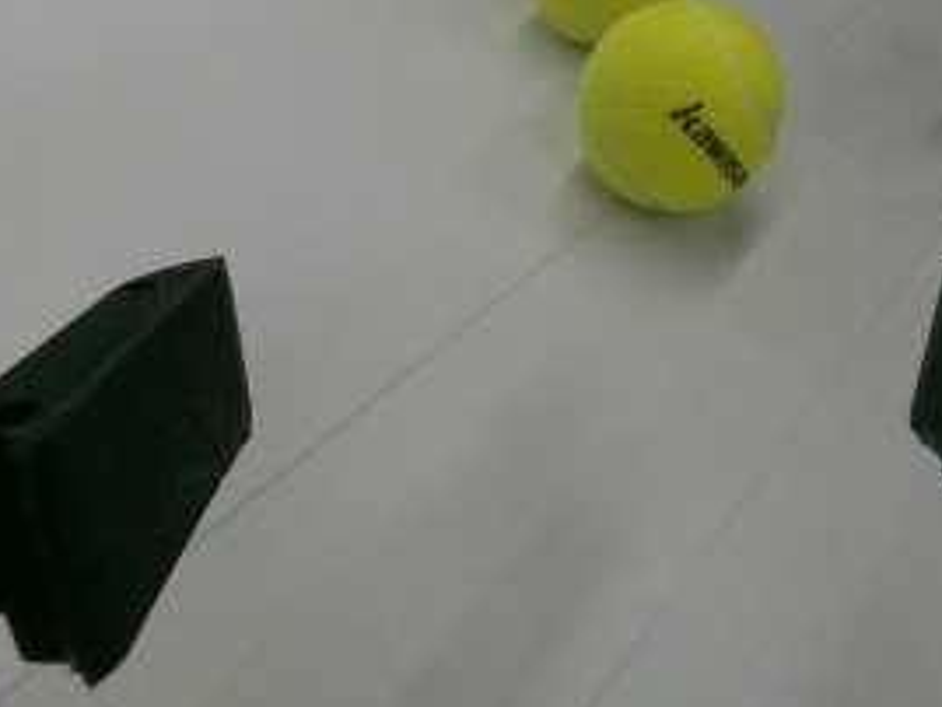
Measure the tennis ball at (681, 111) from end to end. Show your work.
Physical size ≈ 6.2 cm
Edge pixels: (681, 1), (681, 211)
Size in pixels = 211 - 1 = 210 px
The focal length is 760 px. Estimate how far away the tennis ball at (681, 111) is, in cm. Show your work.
Distance from the camera = focal length · physical size / size in pixels = 760 · 6.2 / 210 = 22.4 cm
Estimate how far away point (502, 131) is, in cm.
28.2
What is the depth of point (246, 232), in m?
0.233
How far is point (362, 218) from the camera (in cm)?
24.4
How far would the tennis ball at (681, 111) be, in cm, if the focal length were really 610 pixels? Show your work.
Distance from the camera = focal length · physical size / size in pixels = 610 · 6.2 / 210 = 18.0 cm
